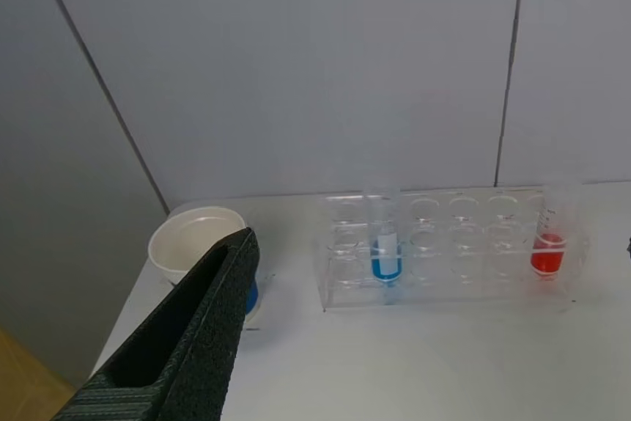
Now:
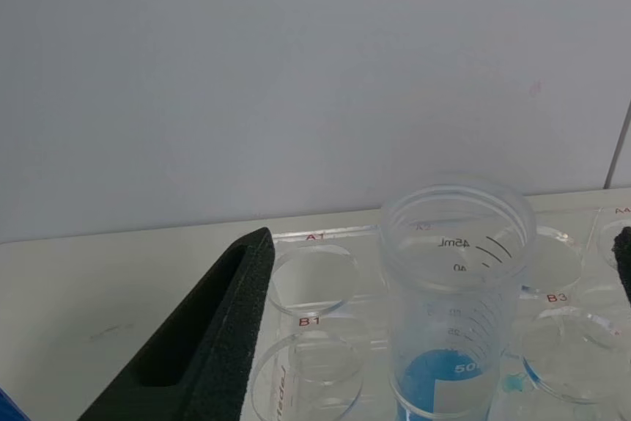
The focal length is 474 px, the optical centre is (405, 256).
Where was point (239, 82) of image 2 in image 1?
[318, 130]
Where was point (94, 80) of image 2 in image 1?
[256, 127]
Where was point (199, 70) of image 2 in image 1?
[302, 125]
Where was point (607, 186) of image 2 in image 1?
[495, 185]
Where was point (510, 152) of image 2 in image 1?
[445, 165]
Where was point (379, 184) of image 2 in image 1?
[380, 178]
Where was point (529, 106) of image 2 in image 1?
[452, 145]
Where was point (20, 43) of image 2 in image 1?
[231, 112]
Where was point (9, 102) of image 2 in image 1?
[219, 134]
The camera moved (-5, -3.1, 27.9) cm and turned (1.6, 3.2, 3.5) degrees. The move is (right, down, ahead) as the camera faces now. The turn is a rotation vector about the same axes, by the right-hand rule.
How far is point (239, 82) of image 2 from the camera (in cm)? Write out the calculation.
Same point in image 1: (318, 130)
Lens distortion: small
With the camera's turn undone = (318, 130) rotated by (-1.6, -3.2, -3.5) degrees = (284, 149)
Parallax in y = 149 - 82 = 67 px
Pixels from centre = 149 - 256 = -107 px
Depth = (focal length * move down - pixels from centre * move ahead) / parallax = (474 * (-3.1) - (-107) * 27.9) / 67 = (-1469.4 - (-2985.3)) / 67 = 1515.9 / 67 = 22.6 cm
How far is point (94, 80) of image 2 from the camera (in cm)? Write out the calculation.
Same point in image 1: (256, 127)
Lens distortion: small
With the camera's turn undone = (256, 127) rotated by (-1.6, -3.2, -3.5) degrees = (220, 149)
Parallax in x = 220 - 94 = 126 px
Pixels from centre = 220 - 405 = -185 px
Depth = (focal length * move right - pixels from centre * move ahead) / parallax = (474 * (-5) - (-185) * 27.9) / 126 = (-2370 - (-5161.5)) / 126 = 2791.5 / 126 = 22.2 cm
